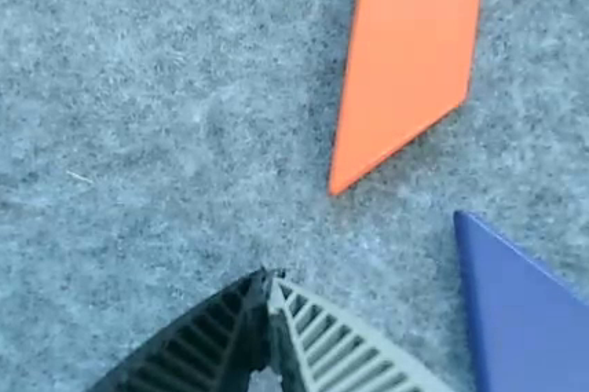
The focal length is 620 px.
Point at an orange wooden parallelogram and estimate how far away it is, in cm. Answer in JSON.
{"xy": [414, 30], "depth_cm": 12.6}
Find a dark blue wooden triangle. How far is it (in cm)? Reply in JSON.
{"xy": [559, 340], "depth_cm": 12.1}
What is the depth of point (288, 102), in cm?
13.4
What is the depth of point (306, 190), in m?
0.133
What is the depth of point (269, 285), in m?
0.123
